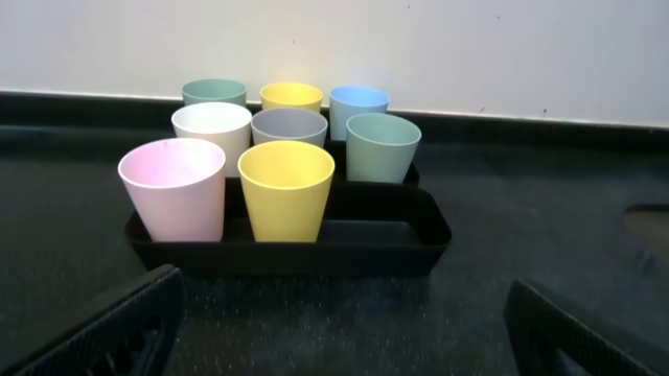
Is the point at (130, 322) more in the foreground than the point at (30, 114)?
yes

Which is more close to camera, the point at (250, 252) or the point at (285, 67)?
point at (250, 252)

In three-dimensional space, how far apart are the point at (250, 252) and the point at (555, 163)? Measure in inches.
19.2

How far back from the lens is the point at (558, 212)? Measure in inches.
15.7

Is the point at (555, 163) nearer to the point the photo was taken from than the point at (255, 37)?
no

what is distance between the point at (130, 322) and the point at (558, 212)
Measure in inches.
17.9

